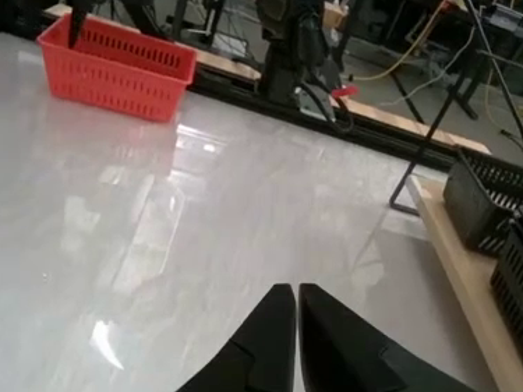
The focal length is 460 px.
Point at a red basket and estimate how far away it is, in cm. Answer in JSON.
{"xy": [123, 73], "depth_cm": 45.0}
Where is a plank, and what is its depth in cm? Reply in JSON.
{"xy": [467, 267], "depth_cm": 37.3}
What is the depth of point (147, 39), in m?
0.534
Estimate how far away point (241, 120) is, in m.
0.573
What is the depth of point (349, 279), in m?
0.385
